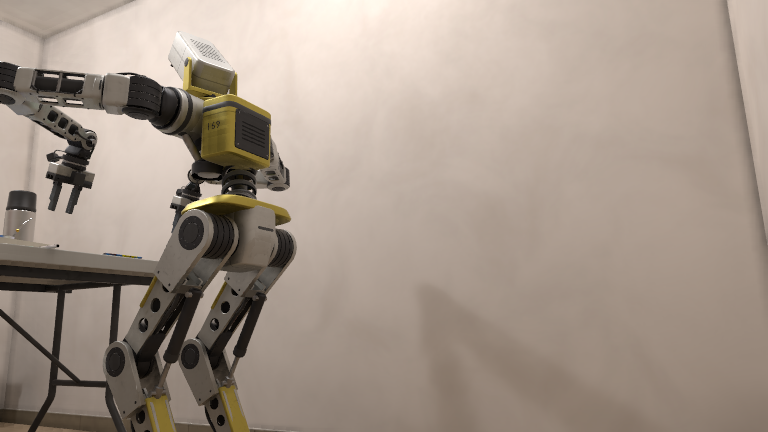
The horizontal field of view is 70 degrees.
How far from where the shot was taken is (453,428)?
198.5 centimetres

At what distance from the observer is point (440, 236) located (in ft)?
7.005

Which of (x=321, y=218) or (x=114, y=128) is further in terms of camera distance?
(x=114, y=128)

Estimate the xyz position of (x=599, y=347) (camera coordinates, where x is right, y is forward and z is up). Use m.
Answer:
(0.713, 1.803, -0.435)

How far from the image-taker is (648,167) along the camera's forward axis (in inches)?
71.86

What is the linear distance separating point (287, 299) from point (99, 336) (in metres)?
1.283

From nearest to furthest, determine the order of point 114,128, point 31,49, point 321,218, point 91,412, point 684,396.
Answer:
point 684,396 < point 321,218 < point 91,412 < point 114,128 < point 31,49

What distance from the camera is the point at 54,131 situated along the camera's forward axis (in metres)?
1.491

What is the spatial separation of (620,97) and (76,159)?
175.5 centimetres

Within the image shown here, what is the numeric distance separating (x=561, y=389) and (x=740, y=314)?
0.589m

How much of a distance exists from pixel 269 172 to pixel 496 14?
110.8cm

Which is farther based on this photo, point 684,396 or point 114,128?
point 114,128

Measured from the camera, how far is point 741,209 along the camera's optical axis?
1.681 meters

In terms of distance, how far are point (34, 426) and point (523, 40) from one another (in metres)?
2.339

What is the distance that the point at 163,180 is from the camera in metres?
2.945

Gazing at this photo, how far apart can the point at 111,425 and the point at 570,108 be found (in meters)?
2.675

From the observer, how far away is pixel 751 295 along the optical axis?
1633 mm

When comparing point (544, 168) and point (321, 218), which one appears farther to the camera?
point (321, 218)

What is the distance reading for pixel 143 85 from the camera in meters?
1.338

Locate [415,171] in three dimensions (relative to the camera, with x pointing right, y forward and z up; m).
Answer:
(0.129, 2.235, 0.183)

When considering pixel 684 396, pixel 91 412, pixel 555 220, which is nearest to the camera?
pixel 684 396

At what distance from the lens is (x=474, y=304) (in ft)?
6.646

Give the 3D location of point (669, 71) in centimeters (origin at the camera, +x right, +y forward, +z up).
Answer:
(96.7, 184.5, 48.9)
